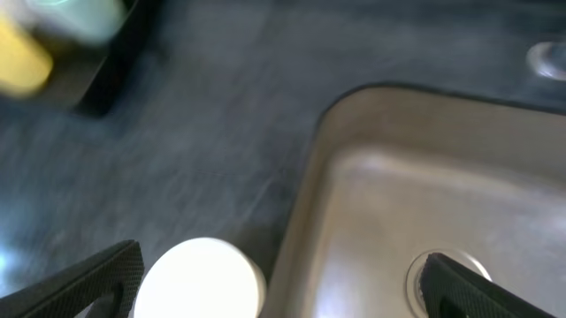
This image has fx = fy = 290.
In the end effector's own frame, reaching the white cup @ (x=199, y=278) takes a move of 55 mm to the left, 81 mm down and 60 mm forward.
